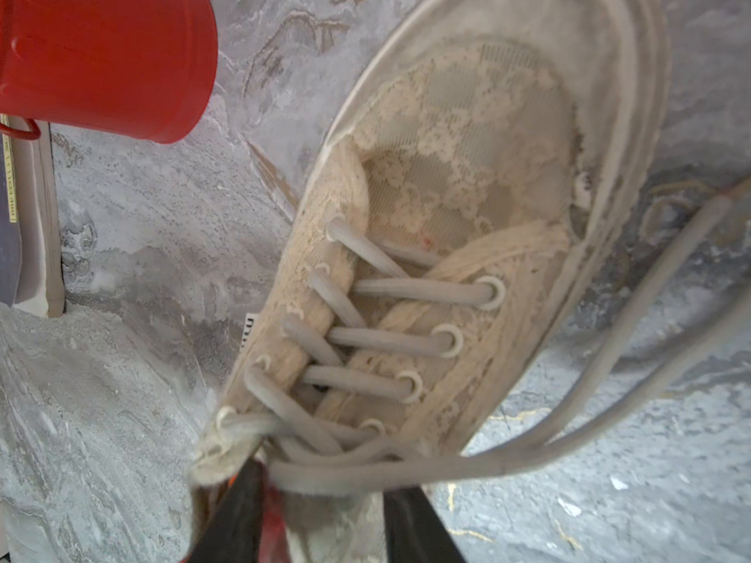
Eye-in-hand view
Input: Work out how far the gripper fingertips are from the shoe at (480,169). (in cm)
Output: roughly 9.8 cm
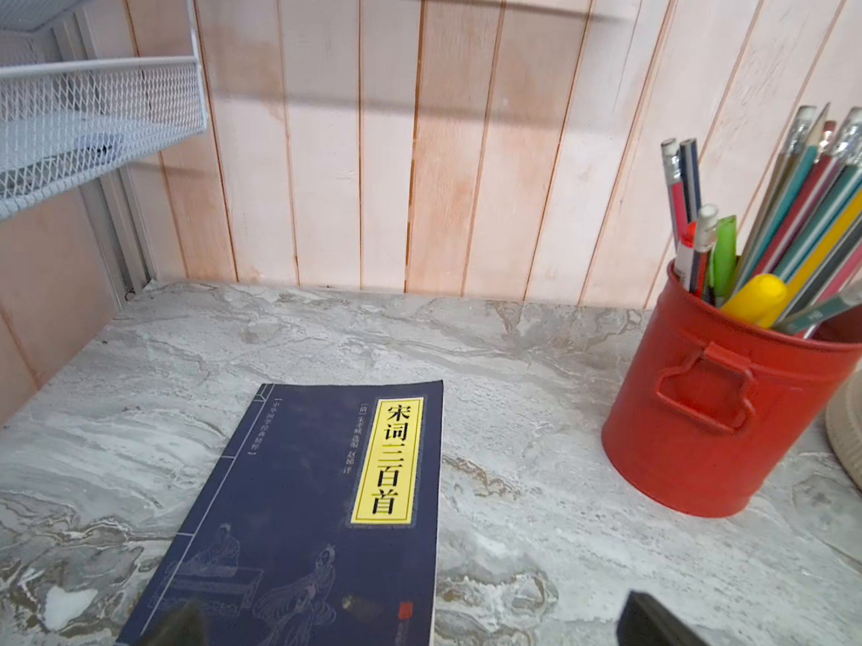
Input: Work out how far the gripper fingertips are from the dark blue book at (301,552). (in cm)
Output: roughly 12.0 cm
